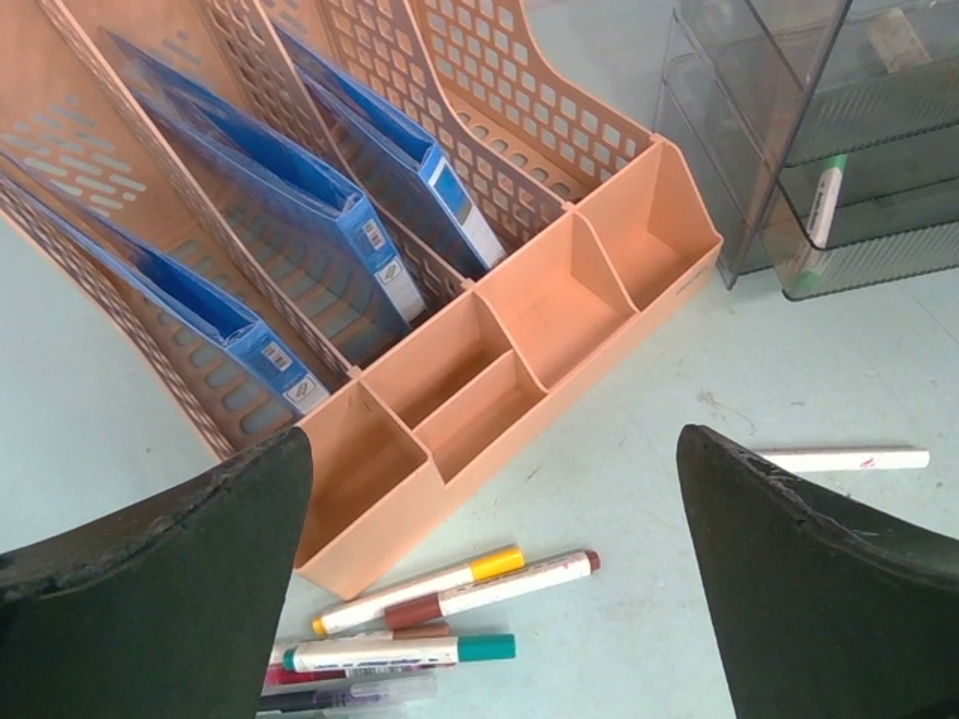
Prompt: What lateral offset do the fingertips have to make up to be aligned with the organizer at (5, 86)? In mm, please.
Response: Roughly 273 mm to the left for the organizer at (5, 86).

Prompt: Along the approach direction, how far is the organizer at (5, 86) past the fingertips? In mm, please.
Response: 266 mm.

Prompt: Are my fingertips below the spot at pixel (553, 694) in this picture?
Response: No.

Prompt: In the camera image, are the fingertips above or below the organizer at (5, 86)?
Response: In the camera image, the fingertips are below the organizer at (5, 86).

